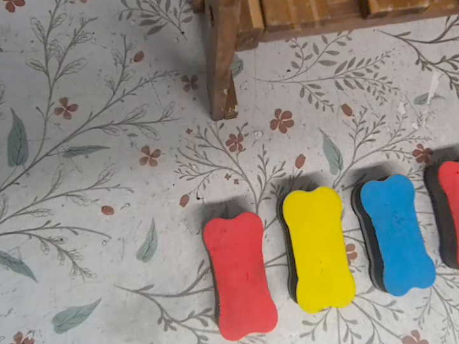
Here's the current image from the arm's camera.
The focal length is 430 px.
width of the yellow eraser at (310, 210)?
Answer:
0.034 metres
Along the viewing direction, how far away is the red eraser at (230, 236)?
Answer:
0.262 metres
